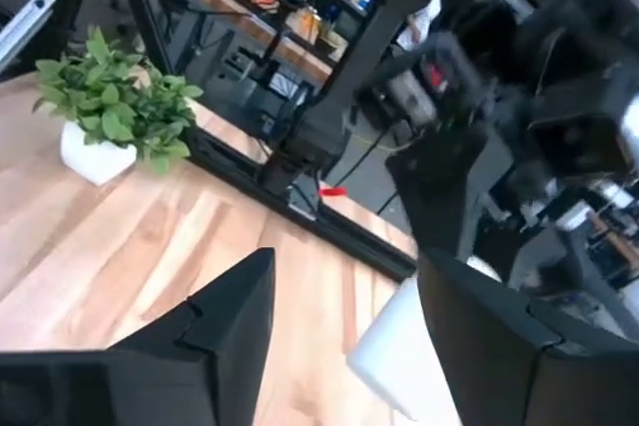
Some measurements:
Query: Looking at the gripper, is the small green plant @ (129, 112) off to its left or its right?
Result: Hmm, left.
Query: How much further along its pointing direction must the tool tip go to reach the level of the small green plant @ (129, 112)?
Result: Estimated 30.1 centimetres.
